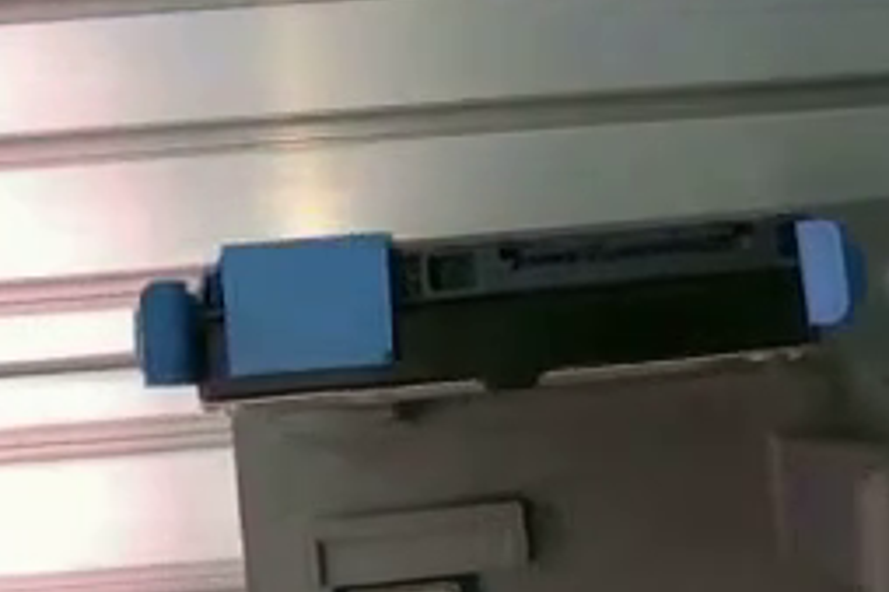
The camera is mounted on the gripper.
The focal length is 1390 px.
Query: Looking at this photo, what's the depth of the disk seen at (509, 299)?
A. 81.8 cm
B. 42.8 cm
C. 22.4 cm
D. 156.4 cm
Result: C.
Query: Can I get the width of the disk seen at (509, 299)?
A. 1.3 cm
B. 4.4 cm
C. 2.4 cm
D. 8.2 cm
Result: C.
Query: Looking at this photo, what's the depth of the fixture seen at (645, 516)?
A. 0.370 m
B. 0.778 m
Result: A.
